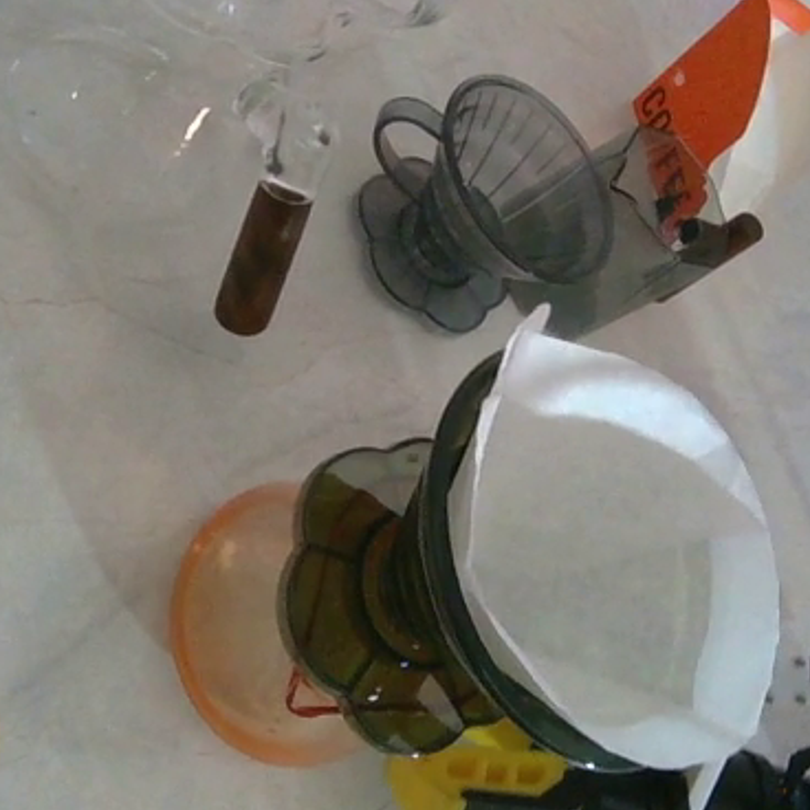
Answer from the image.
**With left and right reversed by mistake, which of the dark dripper at x=384, y=610 or the white coffee filter at x=615, y=544 would be picked as 'the one on the left'?
1) the dark dripper 2) the white coffee filter**
2)

**In standard pixel coordinates, does the dark dripper at x=384, y=610 have a smaller x-coordinate than the white coffee filter at x=615, y=544?
1) yes 2) no**
1)

